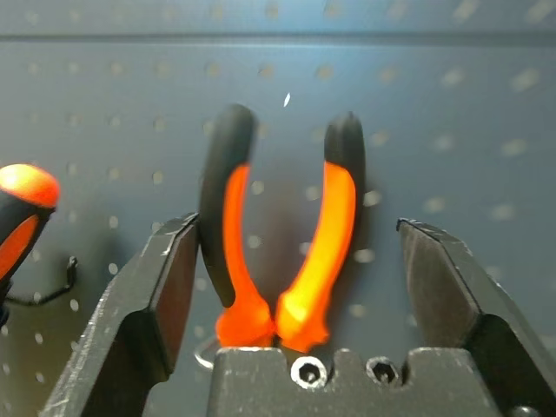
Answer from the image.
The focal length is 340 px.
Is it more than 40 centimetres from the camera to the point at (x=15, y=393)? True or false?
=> False
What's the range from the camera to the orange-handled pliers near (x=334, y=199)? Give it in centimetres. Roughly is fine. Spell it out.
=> Thirteen centimetres
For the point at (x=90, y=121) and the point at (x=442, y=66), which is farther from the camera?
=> The point at (x=90, y=121)
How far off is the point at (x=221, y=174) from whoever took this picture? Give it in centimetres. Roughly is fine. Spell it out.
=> Twelve centimetres
